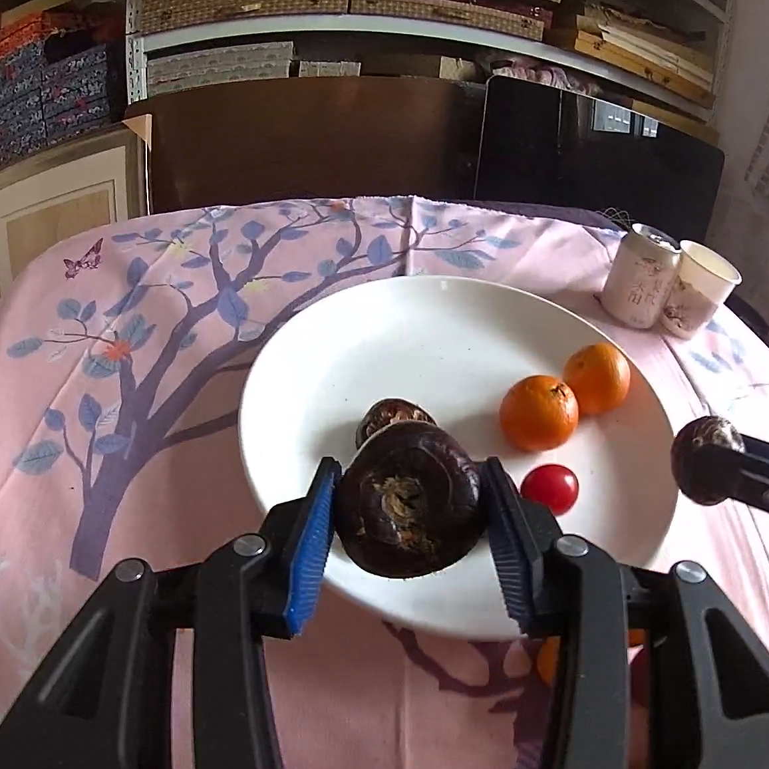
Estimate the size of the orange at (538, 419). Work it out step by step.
Actual size ≈ 4.3 cm
Opposite edges: (538, 375), (538, 451)
Apparent size = 451 - 375 = 76 px
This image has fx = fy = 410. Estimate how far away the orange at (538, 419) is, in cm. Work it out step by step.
Depth = focal length · actual size / apparent size = 410 · 4.3 / 76 = 23.2 cm
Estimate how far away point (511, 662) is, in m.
0.148
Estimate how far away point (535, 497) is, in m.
0.189
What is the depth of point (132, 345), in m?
0.270
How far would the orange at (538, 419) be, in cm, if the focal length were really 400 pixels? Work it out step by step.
Depth = focal length · actual size / apparent size = 400 · 4.3 / 76 = 22.6 cm
